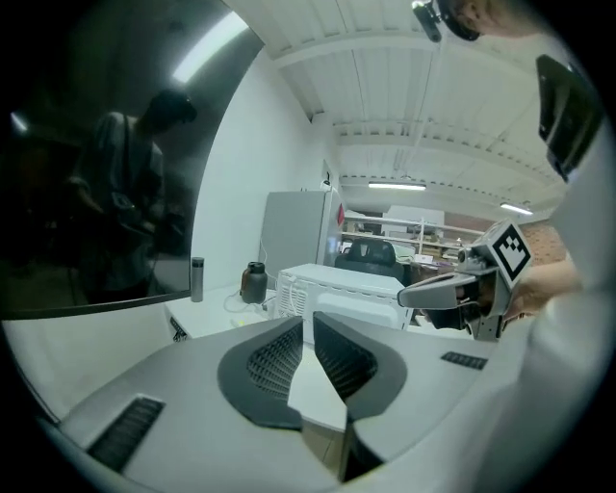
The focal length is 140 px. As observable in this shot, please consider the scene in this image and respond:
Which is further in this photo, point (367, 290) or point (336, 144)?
point (336, 144)

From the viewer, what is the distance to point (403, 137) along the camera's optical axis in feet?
5.416

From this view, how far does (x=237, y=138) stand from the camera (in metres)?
0.760

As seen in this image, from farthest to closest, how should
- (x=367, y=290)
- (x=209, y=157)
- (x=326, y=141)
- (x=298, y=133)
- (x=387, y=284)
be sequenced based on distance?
(x=326, y=141) → (x=298, y=133) → (x=209, y=157) → (x=387, y=284) → (x=367, y=290)

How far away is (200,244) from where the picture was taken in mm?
696

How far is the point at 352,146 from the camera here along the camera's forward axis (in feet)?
6.656

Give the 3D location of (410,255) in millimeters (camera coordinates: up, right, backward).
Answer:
(-103, 1055, -1332)

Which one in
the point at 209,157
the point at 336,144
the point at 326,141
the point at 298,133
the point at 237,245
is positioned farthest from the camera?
the point at 336,144

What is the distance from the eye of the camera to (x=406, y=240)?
9.764ft

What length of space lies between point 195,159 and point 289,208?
863mm

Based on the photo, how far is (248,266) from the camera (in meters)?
0.711

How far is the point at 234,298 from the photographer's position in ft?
2.435

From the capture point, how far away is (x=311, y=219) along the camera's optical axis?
3.199 ft

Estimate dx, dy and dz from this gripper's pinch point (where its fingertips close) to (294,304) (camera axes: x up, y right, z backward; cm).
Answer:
(-15.1, -6.1, -36.9)

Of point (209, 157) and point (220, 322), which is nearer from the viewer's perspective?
point (220, 322)

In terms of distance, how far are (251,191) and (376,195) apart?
11.965 feet

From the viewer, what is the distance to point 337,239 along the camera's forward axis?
47.55 inches

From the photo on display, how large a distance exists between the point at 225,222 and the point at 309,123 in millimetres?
1709

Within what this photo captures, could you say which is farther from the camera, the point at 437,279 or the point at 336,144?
the point at 336,144

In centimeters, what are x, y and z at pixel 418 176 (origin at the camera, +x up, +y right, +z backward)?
(157.6, 247.8, -265.7)

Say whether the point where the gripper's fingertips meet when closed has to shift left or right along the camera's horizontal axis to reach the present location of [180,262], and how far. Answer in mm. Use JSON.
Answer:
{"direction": "left", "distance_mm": 236}

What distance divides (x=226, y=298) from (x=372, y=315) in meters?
0.722

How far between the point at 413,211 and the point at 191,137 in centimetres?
637.2

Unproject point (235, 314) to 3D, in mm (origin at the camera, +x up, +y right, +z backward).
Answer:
(-313, -337, -583)

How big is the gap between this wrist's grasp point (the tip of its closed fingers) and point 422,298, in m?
0.141

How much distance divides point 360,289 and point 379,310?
82 mm

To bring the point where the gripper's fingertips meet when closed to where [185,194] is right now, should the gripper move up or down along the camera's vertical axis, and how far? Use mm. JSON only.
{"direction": "up", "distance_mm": 143}
